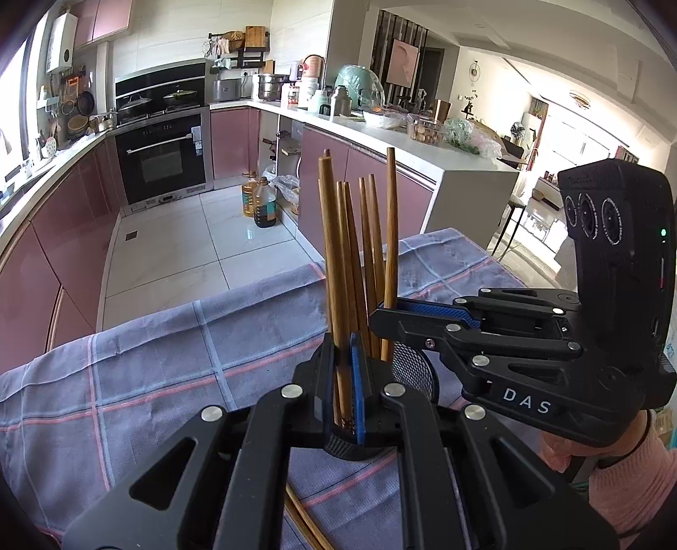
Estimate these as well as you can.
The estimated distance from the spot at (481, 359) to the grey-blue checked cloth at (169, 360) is 29.1 cm.
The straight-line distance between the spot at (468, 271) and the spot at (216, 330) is 40.5 cm.
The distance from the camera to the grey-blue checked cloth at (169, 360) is 23.2 cm.
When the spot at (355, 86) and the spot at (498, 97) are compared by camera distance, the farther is the spot at (498, 97).
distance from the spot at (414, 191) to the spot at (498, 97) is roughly 539.1 cm
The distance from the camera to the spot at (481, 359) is 9.3 cm.
